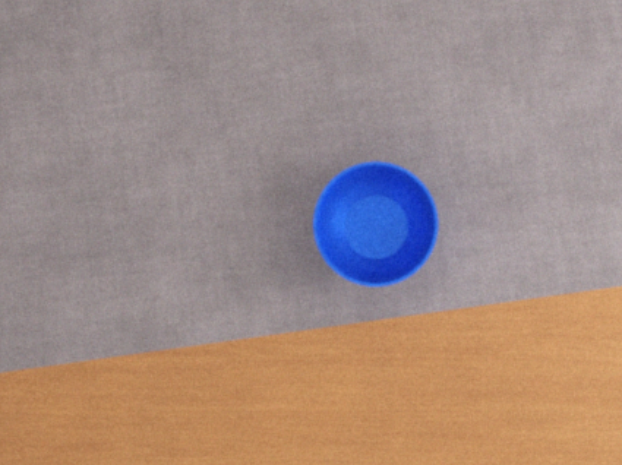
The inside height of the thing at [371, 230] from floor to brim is 4.5 cm.
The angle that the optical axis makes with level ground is 85°.
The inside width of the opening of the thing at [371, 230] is 10.0 cm.
